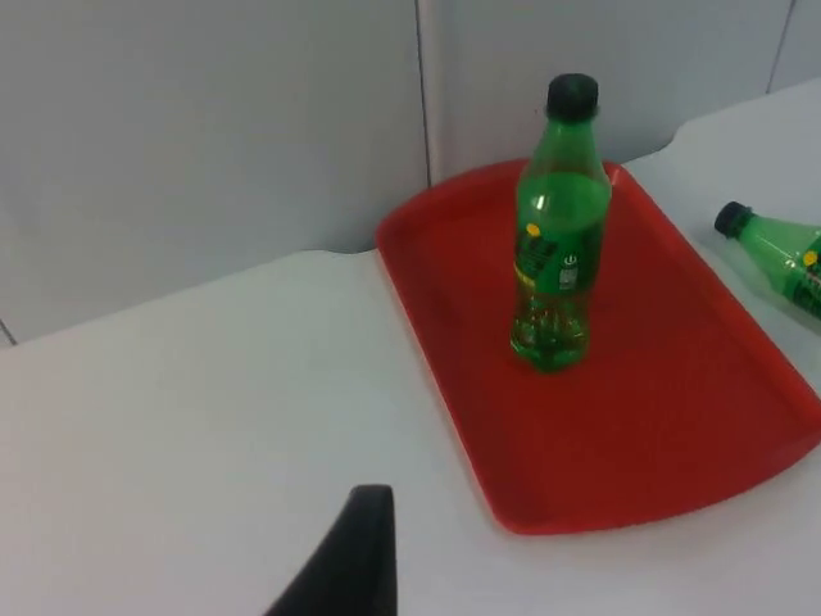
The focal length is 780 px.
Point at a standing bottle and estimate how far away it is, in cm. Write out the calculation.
Position in the image: (557, 244)
Edge pixels: (517, 220), (604, 225)
Span in pixels = sqrt((604 - 517)^2 + (225 - 220)^2) = 87 px
True span ≈ 5.6 cm
Depth = focal length * true span / span in pixels = 780 * 5.6 / 87 = 50.2 cm
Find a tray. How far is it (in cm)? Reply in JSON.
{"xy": [667, 411], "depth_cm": 59.0}
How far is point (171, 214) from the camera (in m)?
0.647
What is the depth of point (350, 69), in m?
0.624
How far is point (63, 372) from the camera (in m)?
0.651
